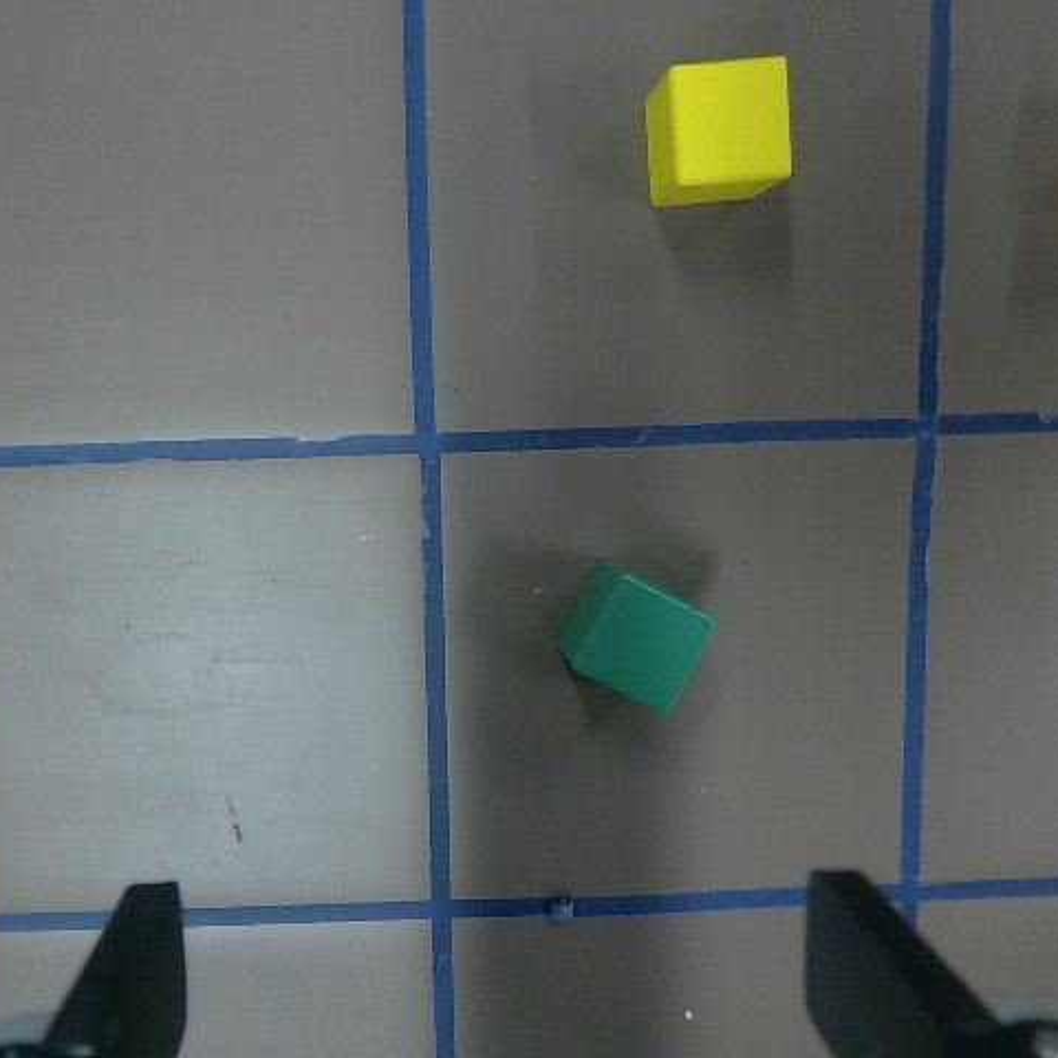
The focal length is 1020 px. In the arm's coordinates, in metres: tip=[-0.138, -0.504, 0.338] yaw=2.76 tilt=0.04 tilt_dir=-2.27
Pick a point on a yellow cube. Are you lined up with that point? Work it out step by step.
Yellow cube: pixel (717, 115)
Going straight down, the gripper lands at: (430, 595)
Offset right in the image ≈ 0.123 m
Offset up in the image ≈ 0.208 m
Image right, in the arm's axes = (cos(yaw), sin(yaw)) = (cos(2.76), sin(2.76)) = (-0.928, 0.372)
Image up, in the arm's axes = (-sin(yaw), cos(yaw)) = (-0.372, -0.928)
Move = offset right × image right + offset up × image up = 0.123 × (-0.928, 0.372) + 0.208 × (-0.372, -0.928) = (-0.192, -0.147) m
Target = tip + move = (-0.138, -0.504) + (-0.192, -0.147) = (-0.330, -0.651) m
Distance to move = √((-0.192)² + (-0.147)²) = 0.242 m
Lined up (within 0.02 m)? 0.242 ≥ 0.02, so no
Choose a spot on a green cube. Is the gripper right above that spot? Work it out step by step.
Green cube: pixel (638, 640)
Going straight down, the gripper lands at: (430, 595)
Offset right in the image ≈ 0.091 m
Offset up in the image ≈ -0.015 m
Image right, in the arm's axes = (cos(yaw), sin(yaw)) = (cos(2.76), sin(2.76)) = (-0.928, 0.372)
Image up, in the arm's axes = (-sin(yaw), cos(yaw)) = (-0.372, -0.928)
Move = offset right × image right + offset up × image up = 0.091 × (-0.928, 0.372) + (-0.015) × (-0.372, -0.928) = (-0.079, 0.048) m
Target = tip + move = (-0.138, -0.504) + (-0.079, 0.048) = (-0.217, -0.456) m
Distance to move = √((-0.079)² + 0.048²) = 0.092 m
Lined up (within 0.02 m)? 0.092 ≥ 0.02, so no
